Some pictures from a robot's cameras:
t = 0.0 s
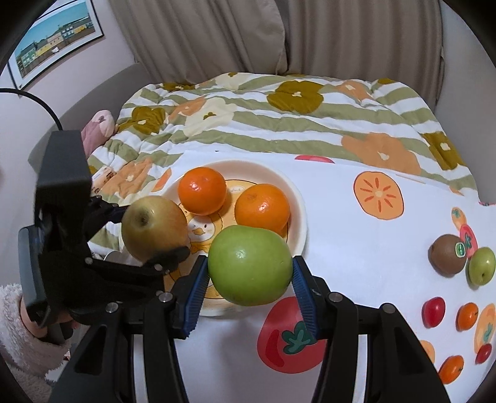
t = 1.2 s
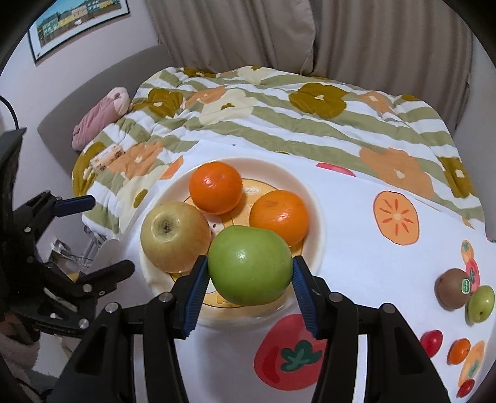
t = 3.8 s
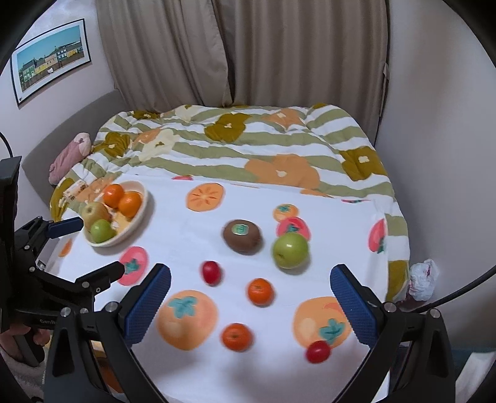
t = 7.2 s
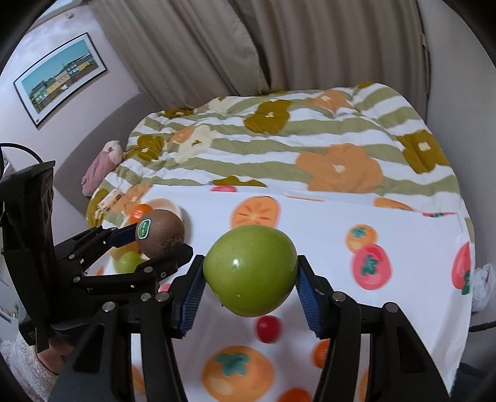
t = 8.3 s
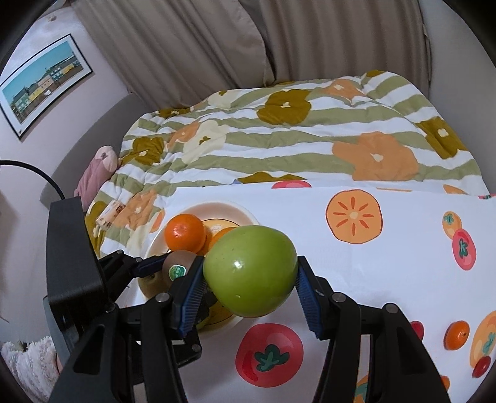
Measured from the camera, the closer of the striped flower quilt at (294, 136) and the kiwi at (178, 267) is the kiwi.
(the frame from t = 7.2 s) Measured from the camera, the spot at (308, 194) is 320 millimetres away.
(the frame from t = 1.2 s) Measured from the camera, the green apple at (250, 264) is 95 millimetres away.
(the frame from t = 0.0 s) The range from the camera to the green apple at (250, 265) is 96 millimetres.
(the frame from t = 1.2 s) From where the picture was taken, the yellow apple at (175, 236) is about 155 millimetres away.
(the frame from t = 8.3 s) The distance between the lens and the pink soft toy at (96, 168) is 762 millimetres.
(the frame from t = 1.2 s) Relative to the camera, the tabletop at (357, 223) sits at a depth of 201 millimetres.
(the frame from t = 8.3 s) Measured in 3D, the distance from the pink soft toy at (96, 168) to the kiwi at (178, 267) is 998 millimetres.
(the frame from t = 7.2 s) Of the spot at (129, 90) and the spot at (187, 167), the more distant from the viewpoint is the spot at (129, 90).
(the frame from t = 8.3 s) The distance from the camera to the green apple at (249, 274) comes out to 89 millimetres.
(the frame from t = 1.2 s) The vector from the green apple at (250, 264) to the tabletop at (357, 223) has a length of 168 millimetres.
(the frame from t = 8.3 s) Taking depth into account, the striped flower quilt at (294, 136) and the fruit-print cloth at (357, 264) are 550 millimetres apart.
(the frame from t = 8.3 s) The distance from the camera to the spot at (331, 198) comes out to 254 millimetres.
